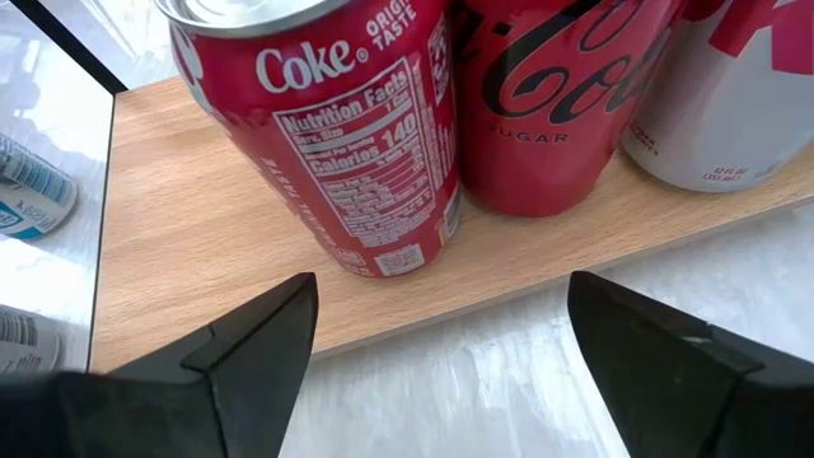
Which side of the red Coca-Cola can at pixel [314, 74], right or left from the camera's view, can a gripper come in from sideways with no risk of bumping the Diet Coke can at pixel [721, 126]?
left
Switching this landscape shot to portrait by rotating it 90 degrees to the left, is the red Coca-Cola can at pixel [314, 74] above or below the Diet Coke can at pixel [721, 126]?
below
After exchanging the positions of the Diet Coke can at pixel [721, 126] and the red Coca-Cola can at pixel [314, 74], would the camera see the red Coca-Cola can at pixel [314, 74] as the nearer of the two?
no
Of the Diet Coke can at pixel [721, 126] and the red Coca-Cola can at pixel [314, 74], is the Diet Coke can at pixel [721, 126] the one that isn't nearer the camera?
yes
